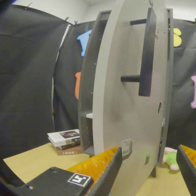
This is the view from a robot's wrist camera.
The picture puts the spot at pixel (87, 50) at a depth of 53 cm.
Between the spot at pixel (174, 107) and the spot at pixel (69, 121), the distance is 93 cm.
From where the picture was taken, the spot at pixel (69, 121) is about 114 cm away.
